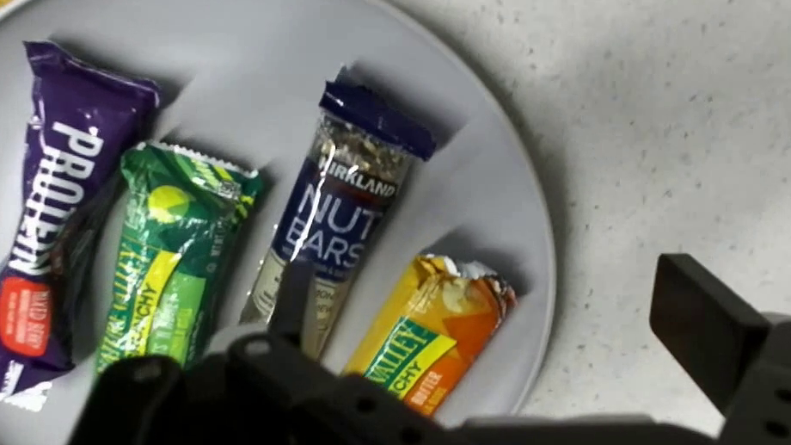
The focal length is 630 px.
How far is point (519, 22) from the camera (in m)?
0.231
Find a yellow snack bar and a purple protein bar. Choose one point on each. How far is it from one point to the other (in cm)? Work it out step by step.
Yellow snack bar: pixel (450, 301), depth ≈ 24.5 cm
Purple protein bar: pixel (95, 105), depth ≈ 22.3 cm
Offset in the image plane ≈ 14.8 cm
Depth offset = 24.5 − 22.3 = 2.2 cm
Total distance = √(offset in the image plane² + depth offset²) = √(14.8² + 2.2²) = 15.0 cm
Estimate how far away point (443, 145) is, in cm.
24.3
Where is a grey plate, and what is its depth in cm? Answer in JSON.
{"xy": [236, 26], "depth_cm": 22.6}
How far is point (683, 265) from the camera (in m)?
0.145
